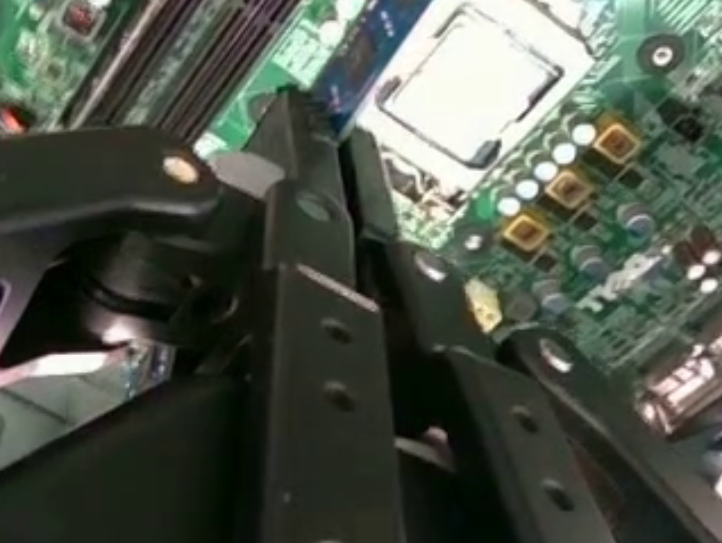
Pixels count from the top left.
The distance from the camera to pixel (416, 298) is 5 inches.
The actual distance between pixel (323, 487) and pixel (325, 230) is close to 2 inches.
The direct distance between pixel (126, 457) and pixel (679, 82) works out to 9 inches.
